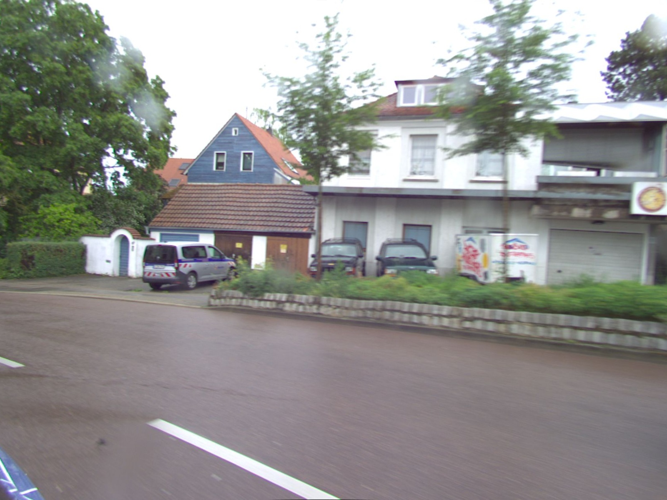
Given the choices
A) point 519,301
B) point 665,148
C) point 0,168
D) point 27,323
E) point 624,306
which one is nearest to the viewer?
point 624,306

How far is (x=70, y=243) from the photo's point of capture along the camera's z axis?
1983 centimetres

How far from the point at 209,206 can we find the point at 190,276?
6.57 meters

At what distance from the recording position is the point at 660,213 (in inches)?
533

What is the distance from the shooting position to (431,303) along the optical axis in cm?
715

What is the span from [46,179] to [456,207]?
66.7 ft

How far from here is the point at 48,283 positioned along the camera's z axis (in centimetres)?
1648

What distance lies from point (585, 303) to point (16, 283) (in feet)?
61.1

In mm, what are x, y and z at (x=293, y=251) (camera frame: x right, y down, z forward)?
(-1804, 73, 18559)

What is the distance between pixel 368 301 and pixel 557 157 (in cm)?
1282

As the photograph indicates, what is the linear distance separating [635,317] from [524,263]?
7659 mm

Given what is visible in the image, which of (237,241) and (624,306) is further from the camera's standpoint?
(237,241)

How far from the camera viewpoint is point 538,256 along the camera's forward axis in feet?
42.8

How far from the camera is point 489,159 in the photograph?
16.8 meters

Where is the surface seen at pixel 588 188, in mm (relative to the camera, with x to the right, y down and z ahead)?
(8685, -2054, 14402)

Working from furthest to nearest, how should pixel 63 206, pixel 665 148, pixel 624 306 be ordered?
1. pixel 63 206
2. pixel 665 148
3. pixel 624 306

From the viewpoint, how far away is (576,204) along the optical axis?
14.5 m

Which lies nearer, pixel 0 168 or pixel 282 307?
pixel 282 307

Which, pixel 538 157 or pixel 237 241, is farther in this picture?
pixel 237 241

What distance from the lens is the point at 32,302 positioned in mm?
11039

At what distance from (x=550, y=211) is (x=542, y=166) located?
2.27m

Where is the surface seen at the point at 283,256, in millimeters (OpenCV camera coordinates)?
(-2253, 295, 18715)

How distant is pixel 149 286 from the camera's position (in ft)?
50.8
